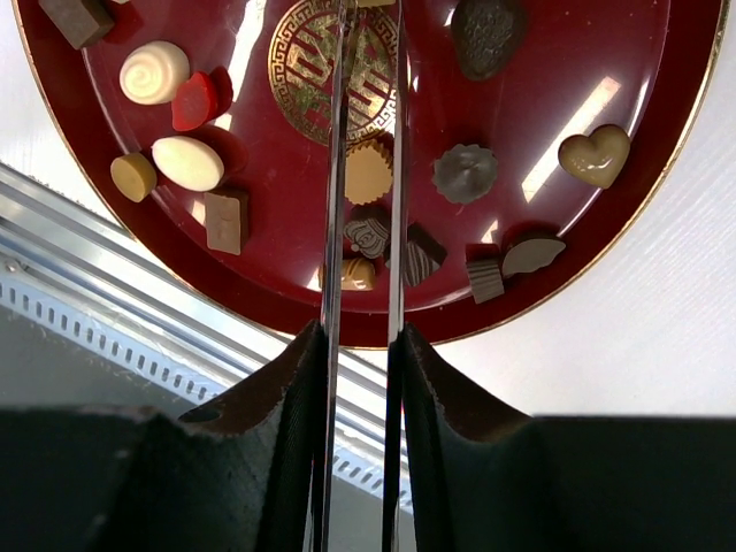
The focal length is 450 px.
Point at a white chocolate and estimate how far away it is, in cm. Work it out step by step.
Pixel: (152, 74)
Opposite edges: (132, 100), (175, 45)
Size in pixels = sqrt((175 - 132)**2 + (100 - 45)**2) = 70 px
True size ~ 3.6 cm
Distance = focal length * true size / size in pixels = 450 * 3.6 / 70 = 23.1 cm
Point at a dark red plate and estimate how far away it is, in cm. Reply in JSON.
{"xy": [627, 63], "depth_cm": 18.9}
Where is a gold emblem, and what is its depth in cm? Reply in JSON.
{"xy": [305, 37], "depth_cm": 20.8}
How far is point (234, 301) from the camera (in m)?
0.280
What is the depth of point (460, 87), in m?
0.207
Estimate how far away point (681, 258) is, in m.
0.230
